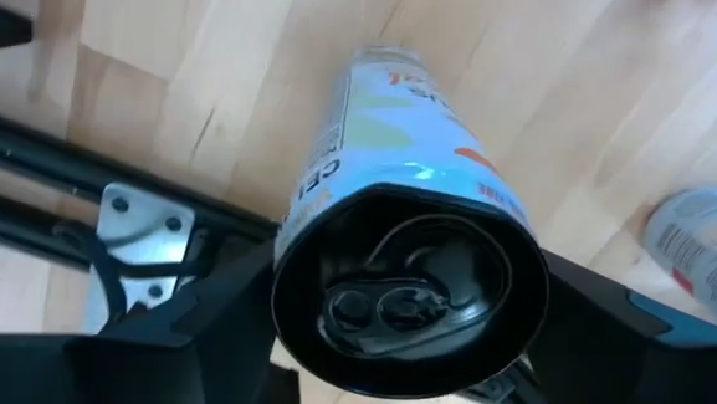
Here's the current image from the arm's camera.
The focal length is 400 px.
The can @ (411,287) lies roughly 0.029 meters from the fingertips.
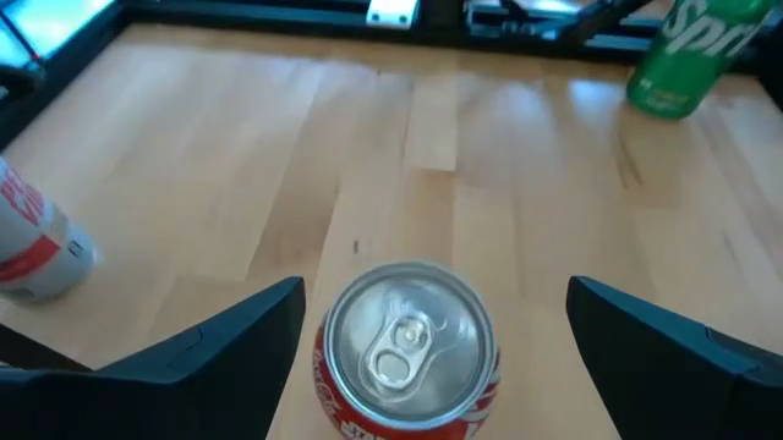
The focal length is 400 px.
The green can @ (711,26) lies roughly 0.354 meters from the fingertips.
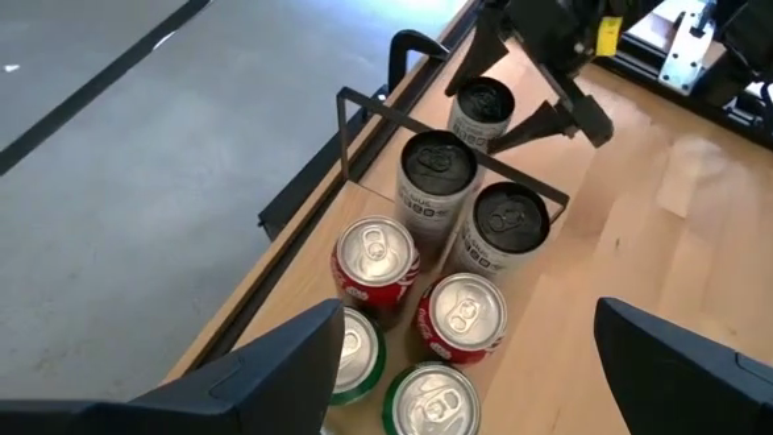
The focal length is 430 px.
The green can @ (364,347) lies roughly 0.178 meters from the fingertips.
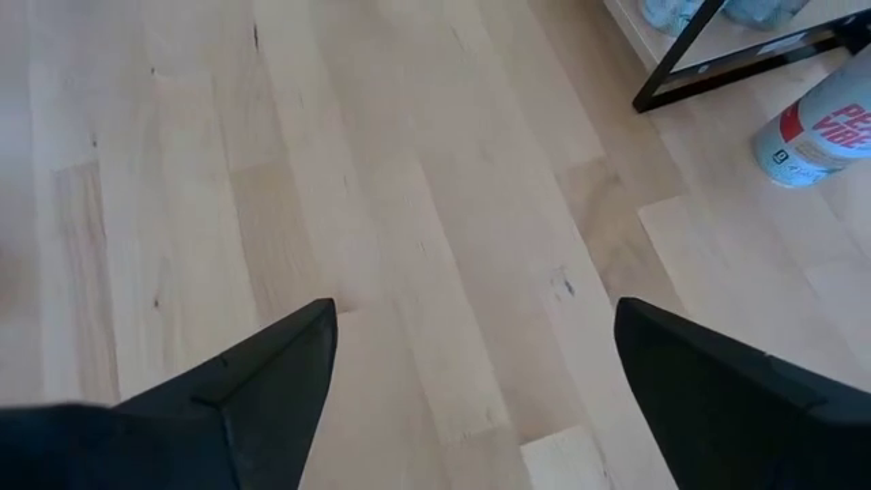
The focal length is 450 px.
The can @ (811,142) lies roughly 0.317 meters from the fingertips.
